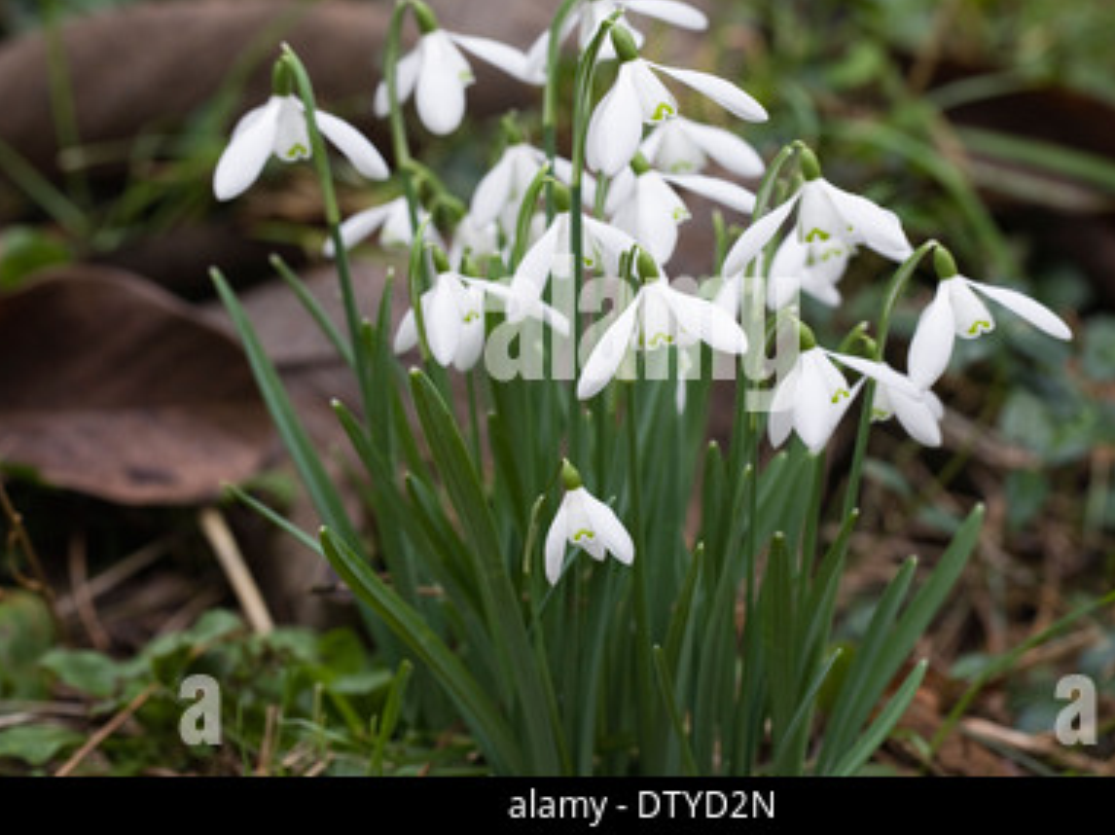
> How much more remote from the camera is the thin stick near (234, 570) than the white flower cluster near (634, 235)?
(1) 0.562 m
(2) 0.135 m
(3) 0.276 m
2
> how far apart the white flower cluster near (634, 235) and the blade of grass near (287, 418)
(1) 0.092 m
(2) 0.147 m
1
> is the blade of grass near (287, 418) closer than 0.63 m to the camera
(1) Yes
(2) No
1
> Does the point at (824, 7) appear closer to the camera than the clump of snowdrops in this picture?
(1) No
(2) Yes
1
